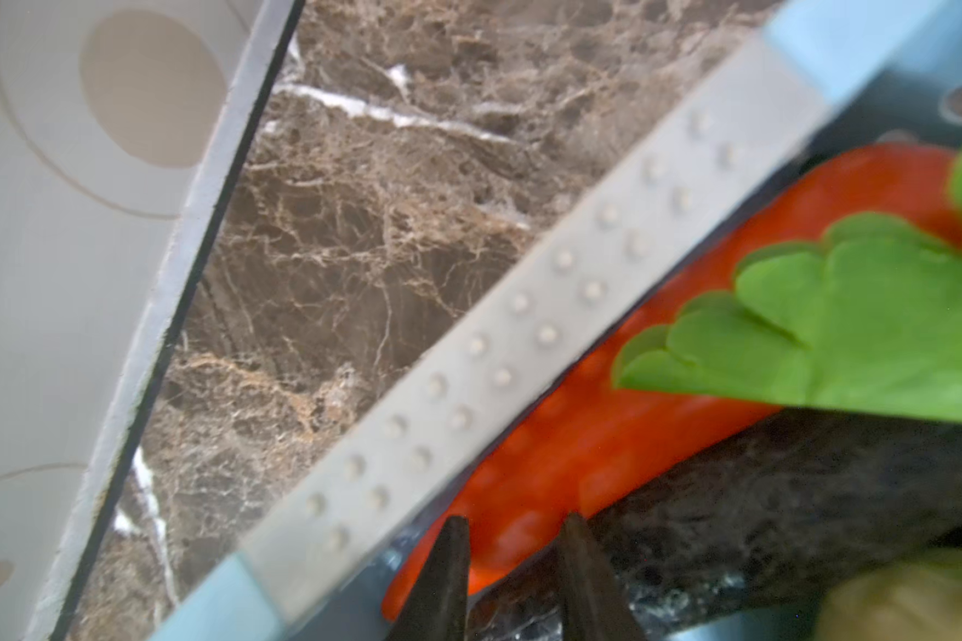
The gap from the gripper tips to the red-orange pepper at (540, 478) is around 0.8 in.
